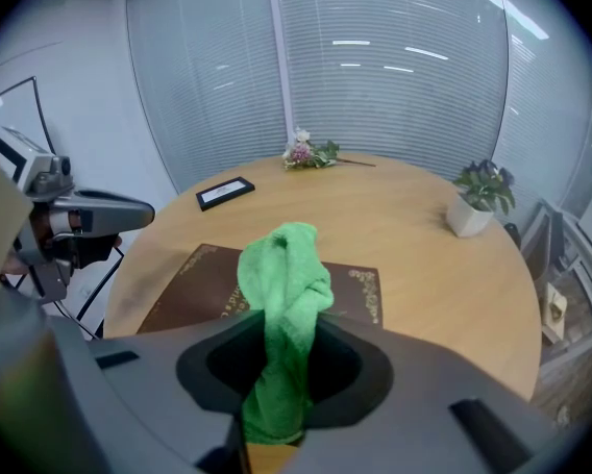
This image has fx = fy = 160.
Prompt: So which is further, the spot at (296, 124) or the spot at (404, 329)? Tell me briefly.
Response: The spot at (296, 124), I'd say.

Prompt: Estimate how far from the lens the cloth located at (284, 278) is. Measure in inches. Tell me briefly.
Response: Roughly 4.0 inches from the viewpoint.

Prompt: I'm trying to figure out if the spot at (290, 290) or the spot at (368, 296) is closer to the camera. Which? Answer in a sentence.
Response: The spot at (290, 290) is the nearer one.

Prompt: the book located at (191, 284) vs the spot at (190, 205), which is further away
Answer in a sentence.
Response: The more distant is the spot at (190, 205).

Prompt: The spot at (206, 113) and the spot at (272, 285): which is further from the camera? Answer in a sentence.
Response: The more distant is the spot at (206, 113).

